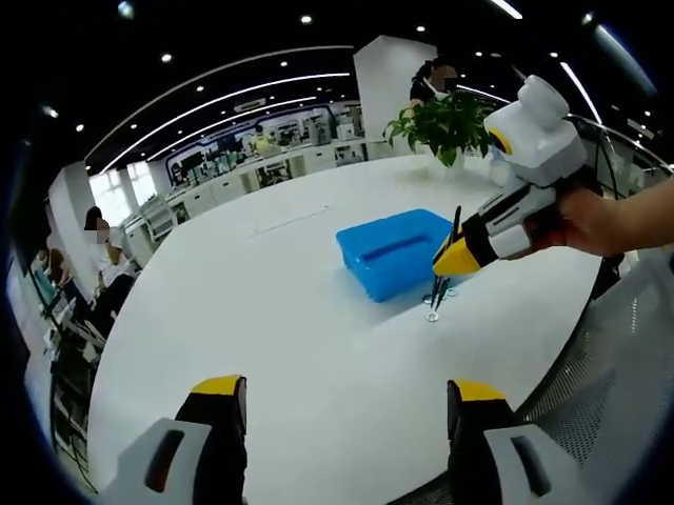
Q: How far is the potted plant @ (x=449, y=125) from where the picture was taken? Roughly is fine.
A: 497 millimetres
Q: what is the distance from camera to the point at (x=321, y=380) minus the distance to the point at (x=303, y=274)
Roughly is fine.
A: -150 millimetres
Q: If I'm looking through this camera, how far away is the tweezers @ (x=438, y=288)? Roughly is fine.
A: 227 millimetres
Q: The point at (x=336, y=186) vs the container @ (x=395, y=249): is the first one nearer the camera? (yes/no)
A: no
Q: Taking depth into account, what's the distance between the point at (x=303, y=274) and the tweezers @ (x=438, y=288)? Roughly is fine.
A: 213 millimetres
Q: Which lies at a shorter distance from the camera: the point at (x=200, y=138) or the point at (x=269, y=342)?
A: the point at (x=269, y=342)
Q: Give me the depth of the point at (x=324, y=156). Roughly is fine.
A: 2403 millimetres
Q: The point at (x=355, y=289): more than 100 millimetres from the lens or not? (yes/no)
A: yes
